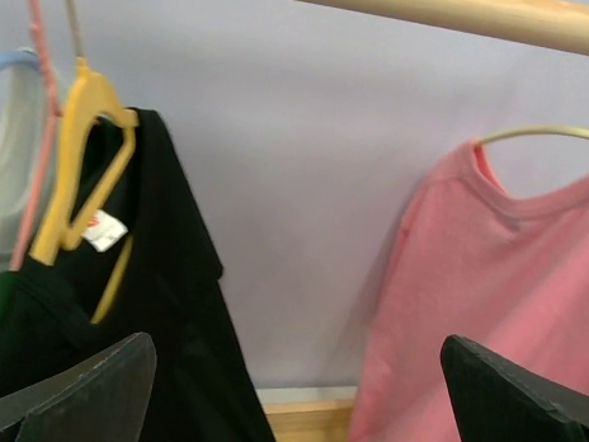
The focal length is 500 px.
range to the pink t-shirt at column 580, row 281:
37 cm.
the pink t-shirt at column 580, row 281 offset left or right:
Right by 21 cm.
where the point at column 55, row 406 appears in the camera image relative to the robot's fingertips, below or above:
Below.
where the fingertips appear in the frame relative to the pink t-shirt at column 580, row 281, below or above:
Below.
